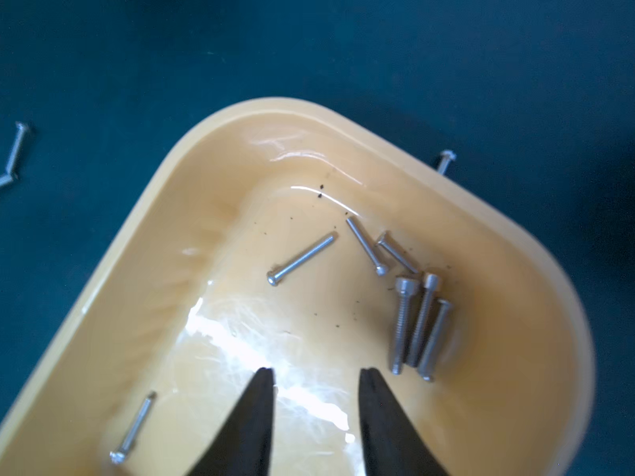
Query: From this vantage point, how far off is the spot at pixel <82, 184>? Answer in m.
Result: 0.18
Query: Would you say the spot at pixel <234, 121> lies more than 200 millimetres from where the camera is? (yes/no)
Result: no
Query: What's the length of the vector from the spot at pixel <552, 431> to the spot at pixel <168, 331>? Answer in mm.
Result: 178
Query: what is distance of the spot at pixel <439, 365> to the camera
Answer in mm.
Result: 150
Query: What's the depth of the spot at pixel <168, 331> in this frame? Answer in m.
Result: 0.16
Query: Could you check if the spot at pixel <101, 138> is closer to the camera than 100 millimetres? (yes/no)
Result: no
